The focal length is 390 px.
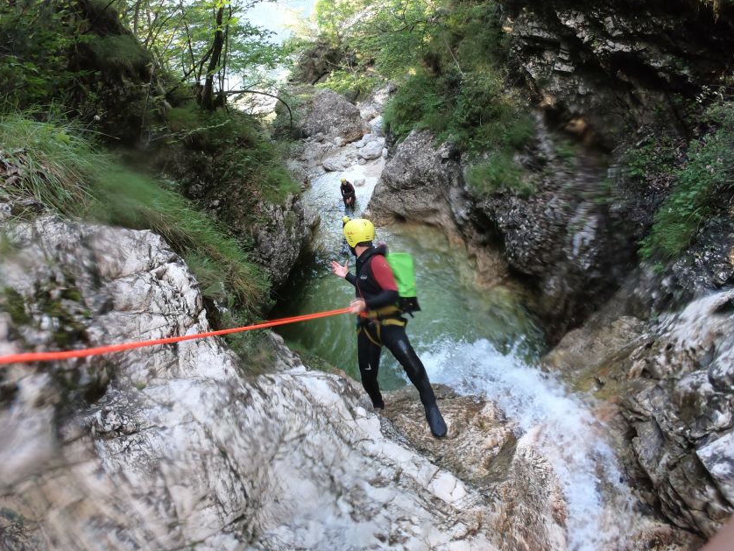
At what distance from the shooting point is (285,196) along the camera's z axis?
22.8 ft

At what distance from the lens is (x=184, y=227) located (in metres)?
4.44

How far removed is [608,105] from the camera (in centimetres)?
595

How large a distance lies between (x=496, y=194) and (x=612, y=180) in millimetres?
1876

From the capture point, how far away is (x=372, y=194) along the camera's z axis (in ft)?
35.7

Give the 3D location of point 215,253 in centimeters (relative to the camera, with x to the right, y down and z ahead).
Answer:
(-188, -27, 480)

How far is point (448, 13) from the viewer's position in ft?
29.5

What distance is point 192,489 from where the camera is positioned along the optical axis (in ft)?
7.53

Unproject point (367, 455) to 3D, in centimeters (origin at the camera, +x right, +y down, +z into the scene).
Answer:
(0, 145, 311)

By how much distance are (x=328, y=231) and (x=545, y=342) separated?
20.5 feet

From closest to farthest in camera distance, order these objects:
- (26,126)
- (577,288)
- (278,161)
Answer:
(26,126), (577,288), (278,161)

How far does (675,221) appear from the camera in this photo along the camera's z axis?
4.35 metres

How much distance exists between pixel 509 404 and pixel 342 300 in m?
3.78

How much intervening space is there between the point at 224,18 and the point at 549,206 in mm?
5783

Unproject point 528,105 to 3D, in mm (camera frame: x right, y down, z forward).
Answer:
(2921, -3070, 6983)

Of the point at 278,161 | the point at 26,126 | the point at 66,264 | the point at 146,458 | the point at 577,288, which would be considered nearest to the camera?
the point at 146,458

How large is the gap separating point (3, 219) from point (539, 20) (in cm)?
741

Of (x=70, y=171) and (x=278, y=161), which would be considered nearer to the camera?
(x=70, y=171)

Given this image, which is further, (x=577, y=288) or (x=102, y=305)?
(x=577, y=288)

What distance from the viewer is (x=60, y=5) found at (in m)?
4.78

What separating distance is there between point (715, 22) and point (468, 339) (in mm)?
5131

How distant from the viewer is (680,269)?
3.99 m
